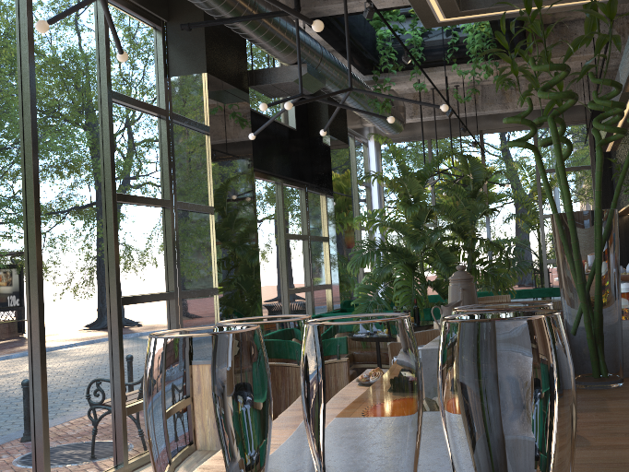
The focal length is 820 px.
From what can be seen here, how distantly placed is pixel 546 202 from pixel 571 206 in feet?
41.3

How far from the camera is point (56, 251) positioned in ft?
19.2

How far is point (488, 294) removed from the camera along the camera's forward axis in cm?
1453

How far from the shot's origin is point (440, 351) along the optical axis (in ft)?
2.04

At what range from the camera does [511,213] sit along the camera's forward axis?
14.6 m

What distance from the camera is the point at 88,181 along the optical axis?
6.28 metres

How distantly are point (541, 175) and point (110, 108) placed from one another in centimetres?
475

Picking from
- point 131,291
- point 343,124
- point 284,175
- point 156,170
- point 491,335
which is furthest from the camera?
point 343,124

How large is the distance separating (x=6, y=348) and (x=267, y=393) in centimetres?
501

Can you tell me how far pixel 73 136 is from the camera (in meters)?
6.14

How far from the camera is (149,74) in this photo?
7325 mm

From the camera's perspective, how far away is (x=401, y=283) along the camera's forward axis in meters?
10.5

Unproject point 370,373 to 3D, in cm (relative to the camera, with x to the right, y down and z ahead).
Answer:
(5, 11, 66)

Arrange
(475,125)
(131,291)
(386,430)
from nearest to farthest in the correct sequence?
1. (386,430)
2. (131,291)
3. (475,125)

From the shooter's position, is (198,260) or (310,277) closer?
(198,260)

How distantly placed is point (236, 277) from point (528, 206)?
8.24m

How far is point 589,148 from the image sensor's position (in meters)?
14.2

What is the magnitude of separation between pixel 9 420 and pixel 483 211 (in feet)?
23.5

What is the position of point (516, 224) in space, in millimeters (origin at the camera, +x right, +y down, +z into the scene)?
(3648, -207, 14597)

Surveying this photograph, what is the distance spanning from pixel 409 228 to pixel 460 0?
8.55 metres

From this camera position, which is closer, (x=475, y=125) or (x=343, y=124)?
(x=343, y=124)

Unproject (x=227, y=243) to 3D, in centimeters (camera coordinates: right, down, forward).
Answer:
(-79, 7, 759)

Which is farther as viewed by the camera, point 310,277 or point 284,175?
point 310,277
